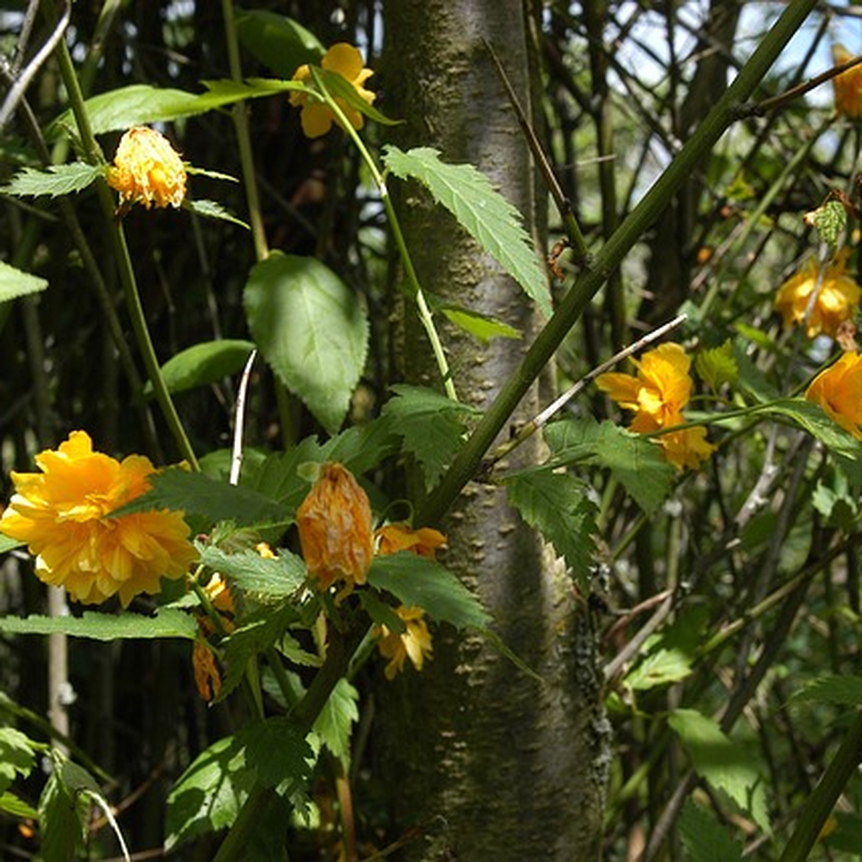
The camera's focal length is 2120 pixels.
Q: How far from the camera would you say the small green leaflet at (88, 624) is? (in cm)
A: 48.9
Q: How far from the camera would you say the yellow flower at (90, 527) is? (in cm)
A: 49.1
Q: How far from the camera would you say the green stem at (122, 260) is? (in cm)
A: 51.0
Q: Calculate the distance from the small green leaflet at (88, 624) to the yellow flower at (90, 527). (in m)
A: 0.022
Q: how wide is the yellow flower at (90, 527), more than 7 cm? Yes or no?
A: no
